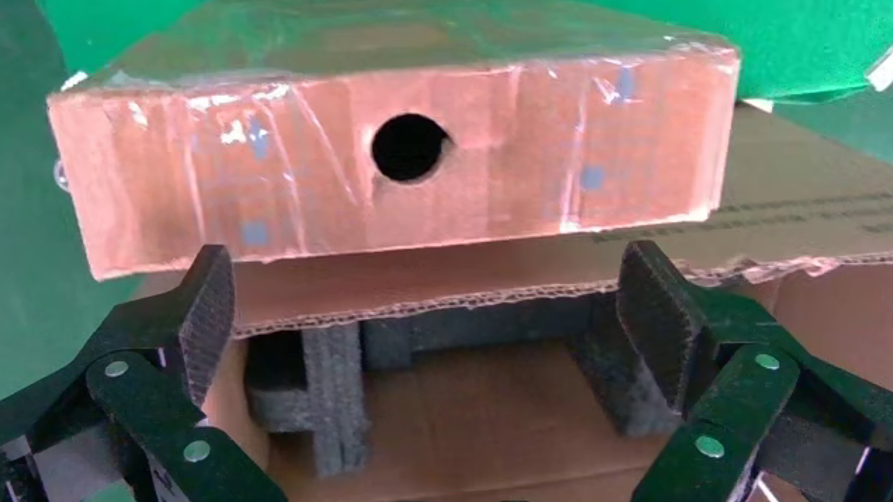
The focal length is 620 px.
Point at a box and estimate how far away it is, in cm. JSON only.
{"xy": [333, 121], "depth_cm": 16.6}
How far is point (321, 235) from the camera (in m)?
0.184
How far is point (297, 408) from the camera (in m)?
0.458
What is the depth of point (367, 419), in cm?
46.5
